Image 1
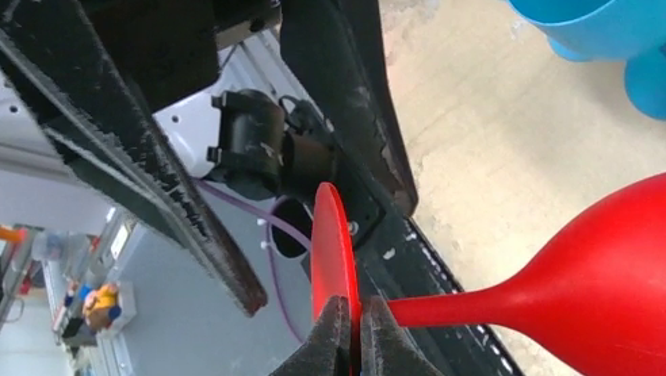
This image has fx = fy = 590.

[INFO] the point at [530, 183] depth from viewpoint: 454 millimeters
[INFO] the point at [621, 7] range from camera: 263 millimeters
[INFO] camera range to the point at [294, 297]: 627 millimeters
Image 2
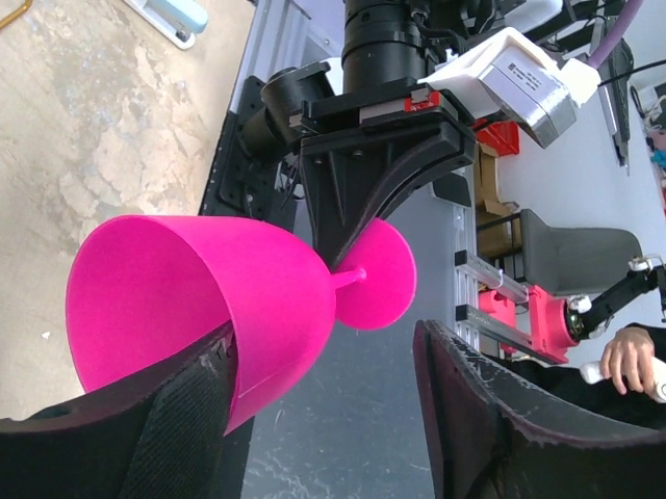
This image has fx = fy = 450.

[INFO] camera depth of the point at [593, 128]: 2510 millimeters
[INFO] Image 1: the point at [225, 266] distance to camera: 160 millimeters
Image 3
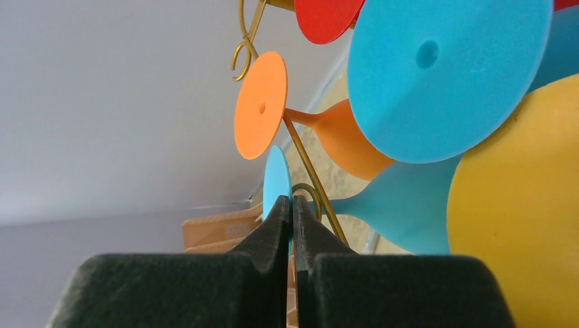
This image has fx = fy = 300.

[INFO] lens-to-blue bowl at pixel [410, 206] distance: 170 millimeters
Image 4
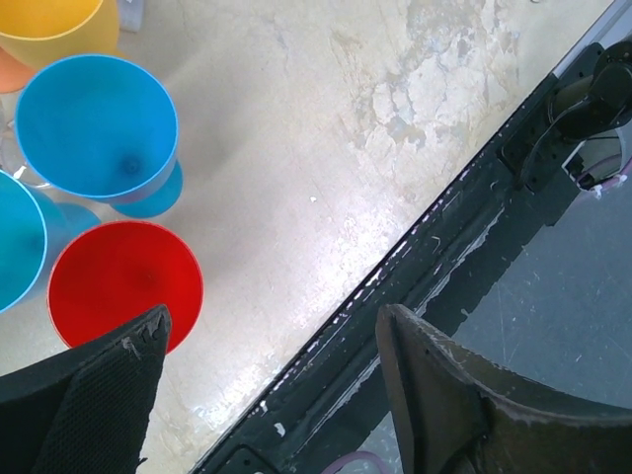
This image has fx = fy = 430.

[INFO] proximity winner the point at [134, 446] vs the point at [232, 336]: the point at [134, 446]
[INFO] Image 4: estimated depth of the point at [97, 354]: 95 millimeters
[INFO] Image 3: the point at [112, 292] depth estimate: 31 millimeters
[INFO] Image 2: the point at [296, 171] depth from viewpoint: 614 millimeters
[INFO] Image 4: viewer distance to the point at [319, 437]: 423 millimeters
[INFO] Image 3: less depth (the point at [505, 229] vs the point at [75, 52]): the point at [505, 229]
